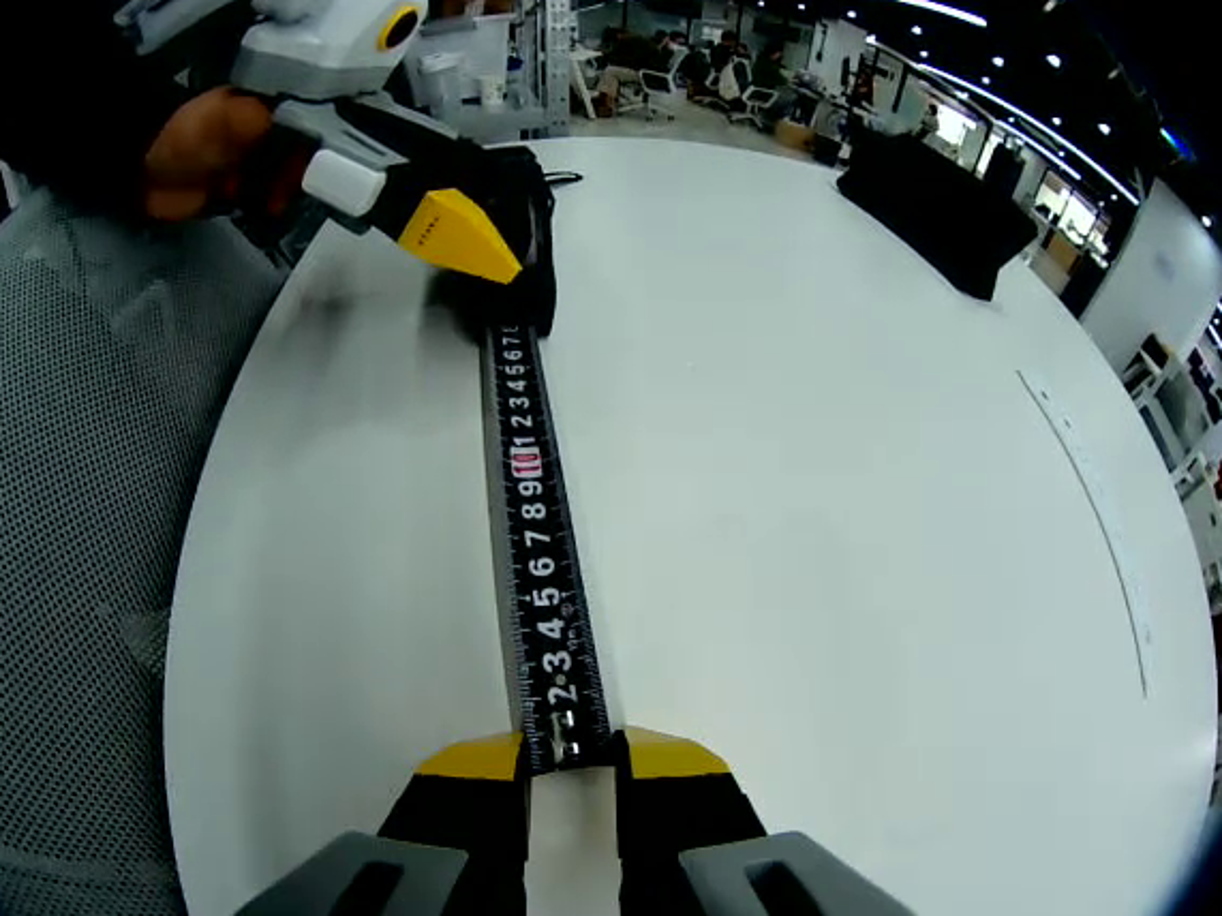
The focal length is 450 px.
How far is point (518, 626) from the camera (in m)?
0.13
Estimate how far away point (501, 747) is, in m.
0.09
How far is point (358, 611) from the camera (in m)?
0.14
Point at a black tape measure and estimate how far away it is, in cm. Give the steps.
Pixel: (544, 613)
Endpoints: (497, 554), (575, 540)
Span in pixels = √((575 - 497)² + (554 - 540)²) = 79 px
Physical span ≈ 2.5 cm
Depth = focal length · physical span / span in pixels = 450 · 2.5 / 79 = 14.2 cm
